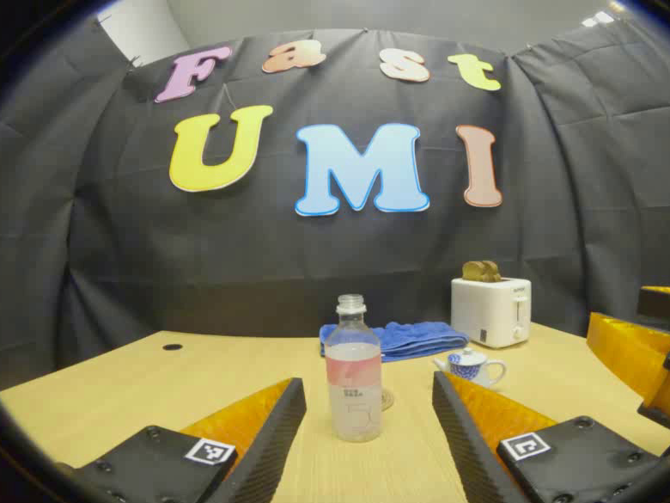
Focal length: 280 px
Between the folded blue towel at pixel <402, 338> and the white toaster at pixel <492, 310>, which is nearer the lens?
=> The white toaster is nearer.
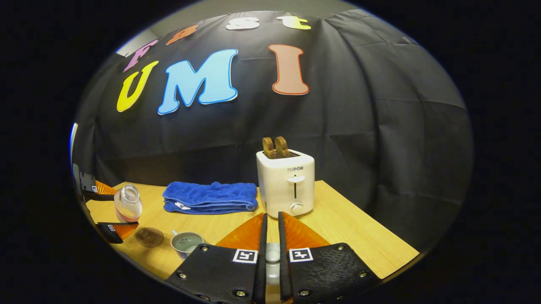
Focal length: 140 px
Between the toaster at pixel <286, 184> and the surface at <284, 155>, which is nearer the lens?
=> The toaster at pixel <286, 184> is nearer.
